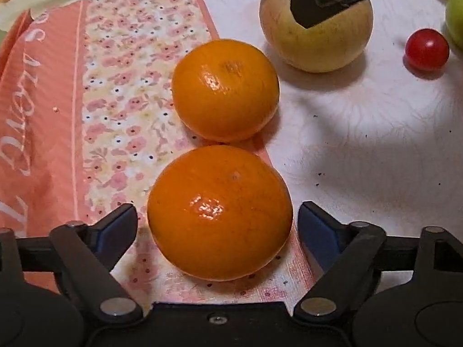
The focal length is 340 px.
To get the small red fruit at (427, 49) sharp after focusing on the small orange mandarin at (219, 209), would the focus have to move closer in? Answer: No.
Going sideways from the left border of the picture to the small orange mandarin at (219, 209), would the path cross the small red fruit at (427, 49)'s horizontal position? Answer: No.
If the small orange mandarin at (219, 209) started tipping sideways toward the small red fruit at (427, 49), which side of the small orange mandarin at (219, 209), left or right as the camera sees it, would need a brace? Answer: Right.
